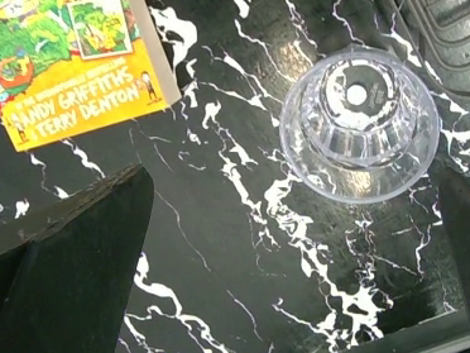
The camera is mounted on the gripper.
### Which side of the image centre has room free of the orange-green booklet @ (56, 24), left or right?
right

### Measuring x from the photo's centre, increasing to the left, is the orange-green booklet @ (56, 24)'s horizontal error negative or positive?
positive

